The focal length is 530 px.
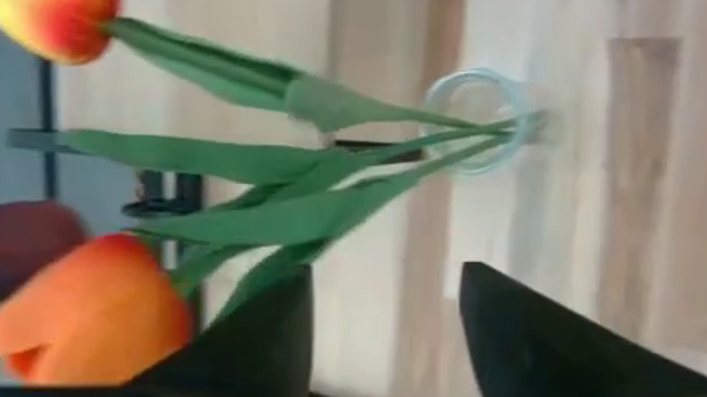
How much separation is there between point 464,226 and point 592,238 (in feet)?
0.277

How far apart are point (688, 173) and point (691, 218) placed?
0.028 metres

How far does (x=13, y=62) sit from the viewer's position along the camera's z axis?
73.10 inches

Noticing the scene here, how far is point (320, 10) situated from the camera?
1.332ft

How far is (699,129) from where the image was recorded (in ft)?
1.030

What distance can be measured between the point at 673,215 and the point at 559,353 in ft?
1.013

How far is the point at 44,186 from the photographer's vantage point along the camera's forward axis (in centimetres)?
187.2

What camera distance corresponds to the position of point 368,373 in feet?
1.404

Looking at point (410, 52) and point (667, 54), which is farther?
point (410, 52)

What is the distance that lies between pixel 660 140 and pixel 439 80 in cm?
14.5

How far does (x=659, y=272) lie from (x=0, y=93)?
7.280ft

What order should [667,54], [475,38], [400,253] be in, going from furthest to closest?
1. [400,253]
2. [475,38]
3. [667,54]

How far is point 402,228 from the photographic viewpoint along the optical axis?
40.0cm

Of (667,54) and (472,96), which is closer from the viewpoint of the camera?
(667,54)

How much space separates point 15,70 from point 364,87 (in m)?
1.946

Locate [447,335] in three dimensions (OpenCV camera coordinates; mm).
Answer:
(70, 103, 396)

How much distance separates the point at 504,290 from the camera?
9.0 cm

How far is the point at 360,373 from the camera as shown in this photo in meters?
0.431

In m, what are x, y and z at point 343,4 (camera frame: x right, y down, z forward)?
(-0.008, -0.147, 0.397)

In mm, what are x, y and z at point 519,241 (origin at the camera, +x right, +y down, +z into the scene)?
(114, 30, 366)

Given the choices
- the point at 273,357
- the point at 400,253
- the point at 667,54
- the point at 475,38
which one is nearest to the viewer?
the point at 273,357

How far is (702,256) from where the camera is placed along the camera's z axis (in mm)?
321

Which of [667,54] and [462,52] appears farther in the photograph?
[462,52]
